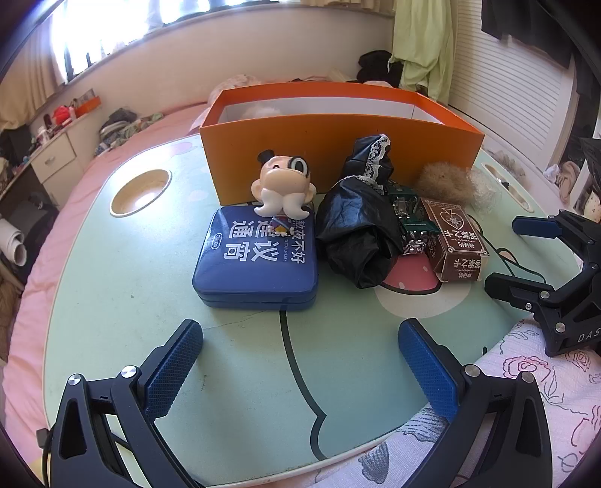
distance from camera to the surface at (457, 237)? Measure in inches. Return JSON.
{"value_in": 4.9}
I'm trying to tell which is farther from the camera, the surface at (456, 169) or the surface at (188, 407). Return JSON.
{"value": "surface at (456, 169)"}
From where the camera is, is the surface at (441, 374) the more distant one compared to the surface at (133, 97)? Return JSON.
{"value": false}
